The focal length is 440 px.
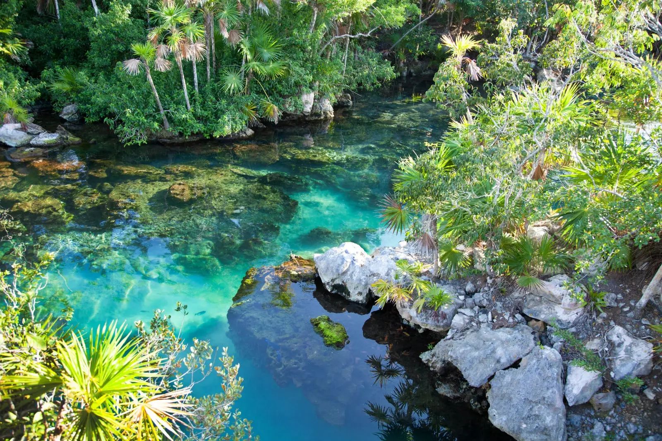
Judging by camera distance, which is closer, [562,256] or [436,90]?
[562,256]

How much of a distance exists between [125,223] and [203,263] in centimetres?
343

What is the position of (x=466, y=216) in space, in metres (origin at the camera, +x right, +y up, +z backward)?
(2.56, 0.08, -8.25)

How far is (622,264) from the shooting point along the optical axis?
7367 mm

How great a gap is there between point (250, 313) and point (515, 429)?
5.85 meters

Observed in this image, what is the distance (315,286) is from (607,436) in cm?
658

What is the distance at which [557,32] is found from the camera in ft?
88.0

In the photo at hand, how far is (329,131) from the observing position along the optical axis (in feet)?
72.9

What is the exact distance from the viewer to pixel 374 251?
11.5 metres

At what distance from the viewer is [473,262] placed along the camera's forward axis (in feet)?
30.9

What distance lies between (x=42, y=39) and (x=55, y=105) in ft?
11.0

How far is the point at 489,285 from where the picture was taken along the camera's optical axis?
902cm

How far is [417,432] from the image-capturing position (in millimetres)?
7508

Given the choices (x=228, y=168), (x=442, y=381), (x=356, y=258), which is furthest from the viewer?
(x=228, y=168)

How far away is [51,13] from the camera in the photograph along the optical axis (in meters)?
21.9

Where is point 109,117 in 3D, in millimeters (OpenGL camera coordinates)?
(-10256, 4788, -20234)

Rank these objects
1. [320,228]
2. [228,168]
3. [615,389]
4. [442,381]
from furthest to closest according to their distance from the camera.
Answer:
[228,168] > [320,228] > [442,381] > [615,389]

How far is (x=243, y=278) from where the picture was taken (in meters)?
11.3

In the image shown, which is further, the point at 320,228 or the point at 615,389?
the point at 320,228

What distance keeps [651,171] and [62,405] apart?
27.5 feet

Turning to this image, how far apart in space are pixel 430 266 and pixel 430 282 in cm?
69

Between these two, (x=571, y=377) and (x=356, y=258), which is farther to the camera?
(x=356, y=258)

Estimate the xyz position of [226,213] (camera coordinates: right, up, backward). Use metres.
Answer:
(-3.43, 0.25, -14.41)
